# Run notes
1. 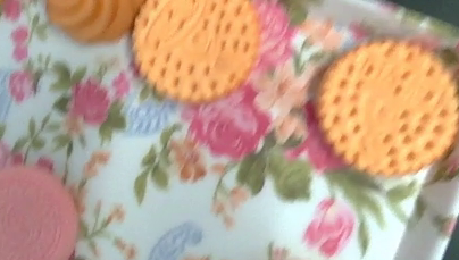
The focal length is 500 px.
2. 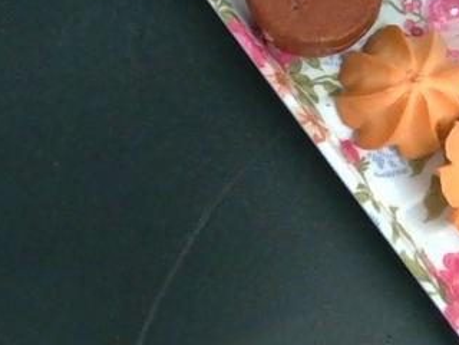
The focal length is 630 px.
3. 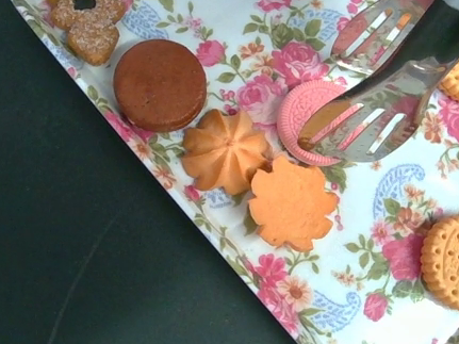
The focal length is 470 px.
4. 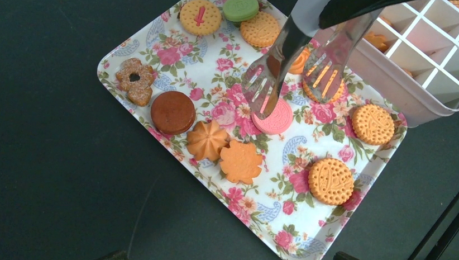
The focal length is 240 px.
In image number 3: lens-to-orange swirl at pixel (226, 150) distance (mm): 220
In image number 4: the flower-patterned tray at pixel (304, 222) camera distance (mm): 243
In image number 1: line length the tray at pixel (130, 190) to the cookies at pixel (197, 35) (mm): 64
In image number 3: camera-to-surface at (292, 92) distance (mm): 238
